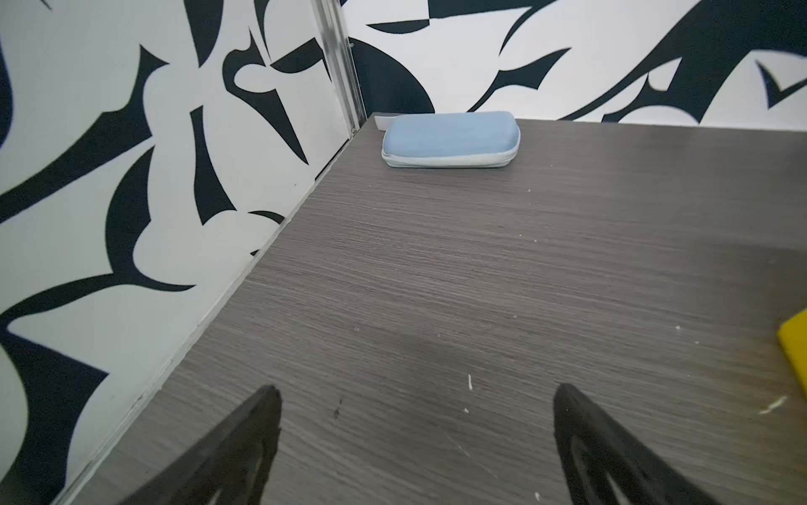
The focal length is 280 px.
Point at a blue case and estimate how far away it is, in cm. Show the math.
Location: (450, 138)
Opposite edges: (382, 143), (520, 138)
Apparent size = sqrt((520 - 382)**2 + (143 - 138)**2) = 138 px
Physical size ~ 17.1 cm
Depth = focal length * physical size / apparent size = 280 * 17.1 / 138 = 34.7 cm
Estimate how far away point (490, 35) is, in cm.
40.2
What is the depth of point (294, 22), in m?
0.401
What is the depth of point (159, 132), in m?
0.267
